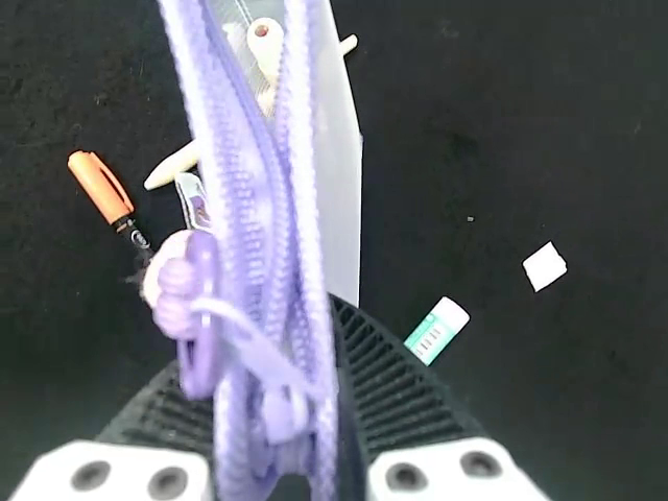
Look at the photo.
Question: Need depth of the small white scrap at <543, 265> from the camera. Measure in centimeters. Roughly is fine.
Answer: 30 cm

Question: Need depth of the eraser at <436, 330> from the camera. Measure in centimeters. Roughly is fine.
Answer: 28 cm

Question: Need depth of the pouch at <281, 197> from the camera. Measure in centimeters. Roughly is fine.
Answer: 10 cm

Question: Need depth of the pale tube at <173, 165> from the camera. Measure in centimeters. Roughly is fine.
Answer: 26 cm

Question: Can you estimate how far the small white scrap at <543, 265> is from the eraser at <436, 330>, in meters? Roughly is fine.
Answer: 0.08 m

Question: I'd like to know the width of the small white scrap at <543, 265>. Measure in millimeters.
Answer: 24 mm

